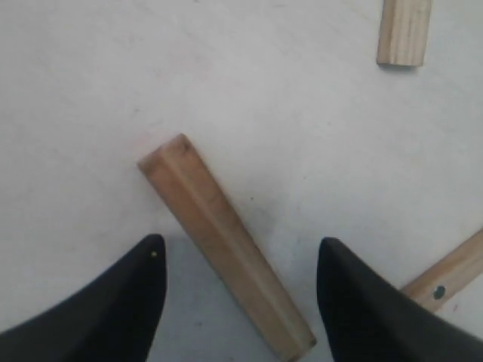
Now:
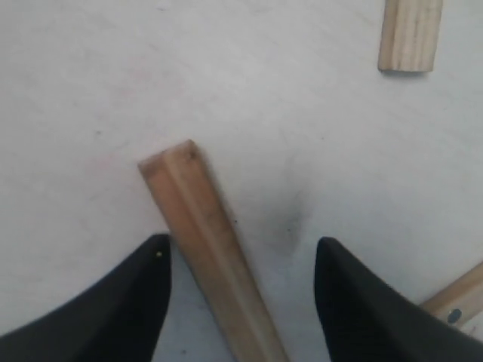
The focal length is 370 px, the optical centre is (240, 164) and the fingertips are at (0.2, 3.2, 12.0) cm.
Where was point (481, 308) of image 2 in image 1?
[463, 285]
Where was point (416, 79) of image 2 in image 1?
[409, 73]
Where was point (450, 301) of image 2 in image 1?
[434, 279]
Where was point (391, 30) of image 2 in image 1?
[388, 29]
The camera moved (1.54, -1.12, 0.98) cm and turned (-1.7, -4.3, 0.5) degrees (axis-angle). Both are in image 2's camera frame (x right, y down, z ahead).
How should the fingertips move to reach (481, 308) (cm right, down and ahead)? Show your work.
In image 1: (463, 285)
Lens distortion: small
With the camera's turn undone = (463, 285) rotated by (1.7, 4.3, -0.5) degrees = (501, 277)
Disparity in y = 277 − 308 = -31 px
Pixels from centre = 277 − 164 = 113 px
Depth = (focal length × move down − pixels from centre × move ahead) ÷ disparity = (370 × (-1.12) − 113 × 0.98) ÷ (-31) = (-414.4 − 110.74) ÷ (-31) = -525.14 ÷ (-31) = 16.9 cm
Right of the camera = (x − centre x) × depth ÷ focal length = (481 − 240) × 16.9 ÷ 370 = 11.0 cm
Down from the camera = (y − centre y) × depth ÷ focal length = (308 − 164) × 16.9 ÷ 370 = 6.6 cm
From the fingertips = (right, down, depth) − fingertips = (11.0, 6.6, 16.9) − (0.2, 3.2, 12.0) = (10.8, 3.4, 4.9) cm
Would closing now pinch that exact spot? no
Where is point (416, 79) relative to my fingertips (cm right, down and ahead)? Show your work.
In image 1: (409, 73)
Lens distortion: small
With the camera's turn undone = (409, 73) rotated by (1.7, 4.3, -0.5) degrees = (444, 56)
Disparity in x = 444 − 416 = 28 px
Pixels from centre = 444 − 240 = 204 px
Depth = (focal length × move right − pixels from centre × move ahead) ÷ disparity = (370 × 1.54 − 204 × 0.98) ÷ 28 = (569.8 − 199.92) ÷ 28 = 369.88 ÷ 28 = 13.2 cm
Right of the camera = (x − centre x) × depth ÷ focal length = (416 − 240) × 13.2 ÷ 370 = 6.3 cm
Down from the camera = (y − centre y) × depth ÷ focal length = (79 − 164) × 13.2 ÷ 370 = -3.0 cm
From the fingertips = (right, down, depth) − fingertips = (6.3, -3.0, 13.2) − (0.2, 3.2, 12.0) = (6.1, -6.2, 1.2) cm
Would closing now pinch that exact spot? no
